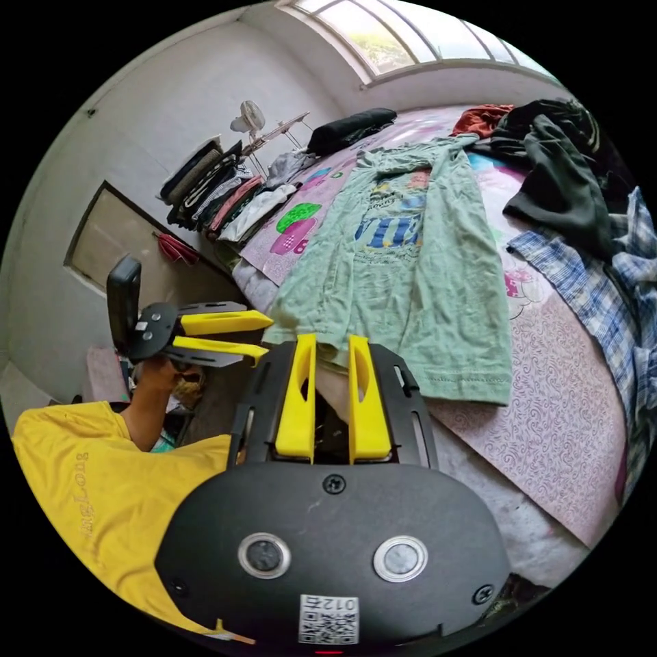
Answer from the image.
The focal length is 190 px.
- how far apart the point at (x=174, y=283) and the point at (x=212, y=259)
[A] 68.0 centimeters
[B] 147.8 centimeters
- [A] 68.0 centimeters
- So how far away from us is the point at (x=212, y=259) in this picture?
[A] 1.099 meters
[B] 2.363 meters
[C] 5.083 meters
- [B] 2.363 meters
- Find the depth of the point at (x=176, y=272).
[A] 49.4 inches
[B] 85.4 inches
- [B] 85.4 inches
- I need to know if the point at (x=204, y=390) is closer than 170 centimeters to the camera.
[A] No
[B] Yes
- [A] No
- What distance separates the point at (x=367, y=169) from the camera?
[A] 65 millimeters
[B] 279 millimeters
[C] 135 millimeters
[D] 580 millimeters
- [D] 580 millimeters
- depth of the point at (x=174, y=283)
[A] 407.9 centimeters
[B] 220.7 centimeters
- [B] 220.7 centimeters
